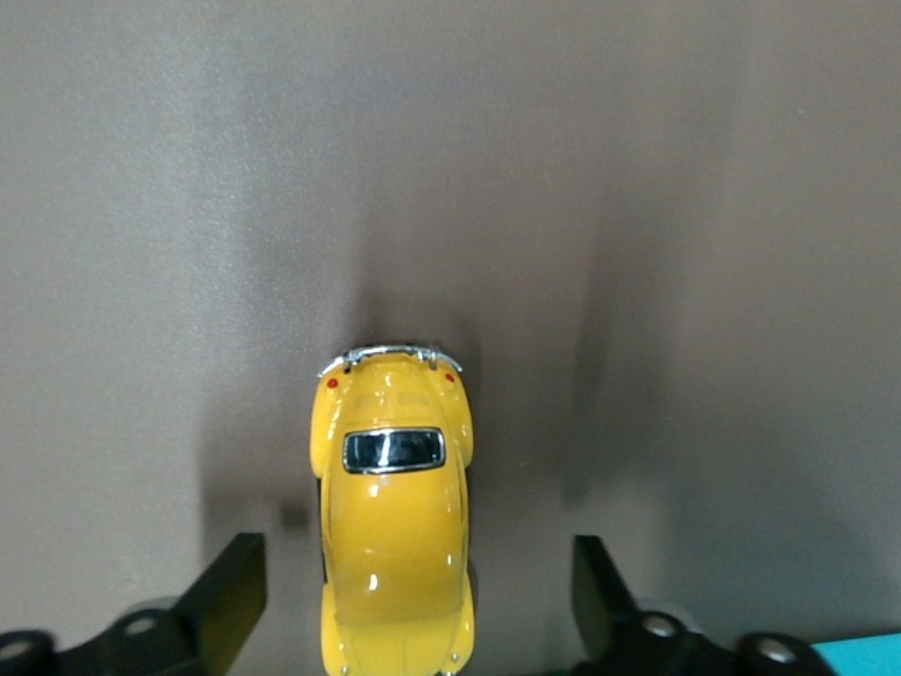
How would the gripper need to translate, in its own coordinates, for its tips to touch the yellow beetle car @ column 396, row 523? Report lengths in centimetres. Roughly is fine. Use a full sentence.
Along the gripper's own axes, the yellow beetle car @ column 396, row 523 is offset from the fingertips by 0 cm left, 2 cm up and 3 cm back.
